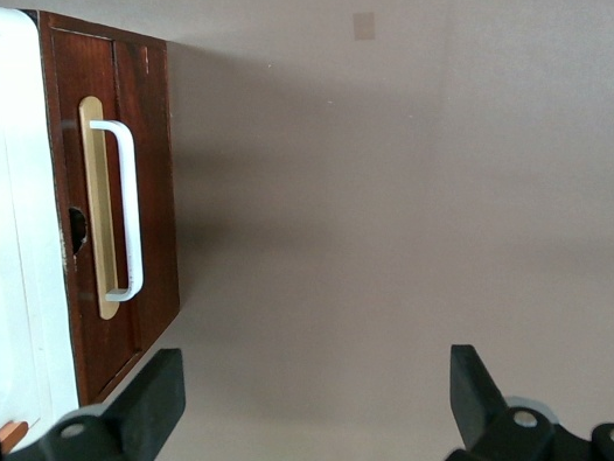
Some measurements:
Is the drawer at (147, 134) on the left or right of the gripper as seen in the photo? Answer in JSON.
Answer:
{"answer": "left"}
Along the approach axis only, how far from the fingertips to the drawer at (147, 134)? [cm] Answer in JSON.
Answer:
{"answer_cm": 34.5}
